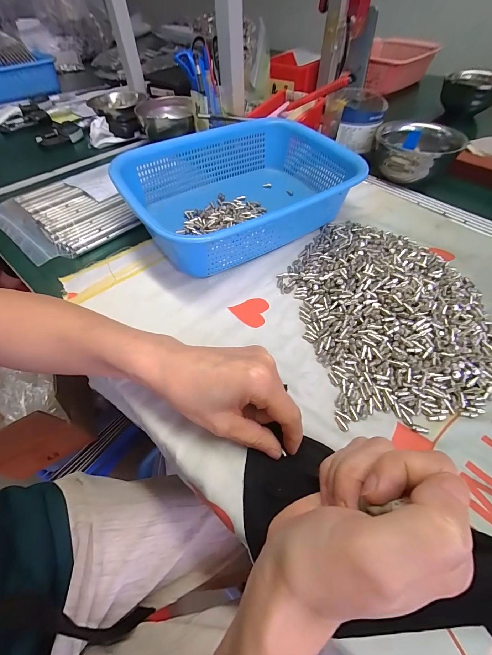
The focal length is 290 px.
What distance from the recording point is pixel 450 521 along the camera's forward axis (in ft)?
0.307

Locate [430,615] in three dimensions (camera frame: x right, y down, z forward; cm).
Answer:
(10.0, 15.6, 15.5)

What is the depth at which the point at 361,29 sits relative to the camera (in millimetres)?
583

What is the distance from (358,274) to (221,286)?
0.149 m

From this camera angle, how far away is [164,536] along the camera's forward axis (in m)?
0.372

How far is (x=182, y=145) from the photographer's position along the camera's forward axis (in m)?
0.384

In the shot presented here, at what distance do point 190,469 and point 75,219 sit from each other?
357mm

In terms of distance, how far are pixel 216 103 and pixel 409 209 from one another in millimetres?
370

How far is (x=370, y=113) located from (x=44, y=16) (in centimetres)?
140.9

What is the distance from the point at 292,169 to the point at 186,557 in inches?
23.11

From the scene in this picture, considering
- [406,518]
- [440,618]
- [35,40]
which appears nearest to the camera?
[406,518]

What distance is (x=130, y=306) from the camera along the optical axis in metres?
0.307

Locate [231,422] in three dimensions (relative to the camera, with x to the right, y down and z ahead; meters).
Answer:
(-0.010, 0.065, 0.195)

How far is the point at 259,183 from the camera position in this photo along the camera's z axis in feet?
1.545

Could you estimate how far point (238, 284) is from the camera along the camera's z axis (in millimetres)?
327

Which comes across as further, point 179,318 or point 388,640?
point 179,318

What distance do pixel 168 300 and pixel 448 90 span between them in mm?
778

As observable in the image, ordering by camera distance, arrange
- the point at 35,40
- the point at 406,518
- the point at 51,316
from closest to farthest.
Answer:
the point at 406,518, the point at 51,316, the point at 35,40

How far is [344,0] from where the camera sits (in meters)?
0.518

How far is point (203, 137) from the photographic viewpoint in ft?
1.296

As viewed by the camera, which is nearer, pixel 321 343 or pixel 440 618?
pixel 440 618

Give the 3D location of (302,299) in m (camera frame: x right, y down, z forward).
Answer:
(0.062, -0.030, 0.312)

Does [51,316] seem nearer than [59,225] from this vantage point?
Yes
